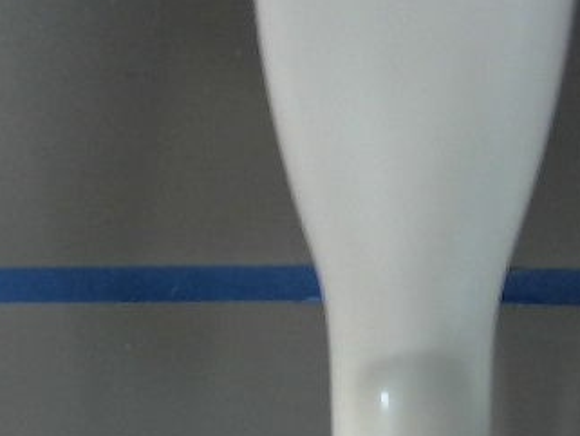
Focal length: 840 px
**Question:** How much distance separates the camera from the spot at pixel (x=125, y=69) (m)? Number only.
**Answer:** 0.170

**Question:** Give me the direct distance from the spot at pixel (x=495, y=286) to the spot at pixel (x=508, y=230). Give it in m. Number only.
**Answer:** 0.009

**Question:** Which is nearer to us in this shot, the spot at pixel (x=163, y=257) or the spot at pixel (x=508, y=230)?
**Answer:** spot at pixel (x=508, y=230)

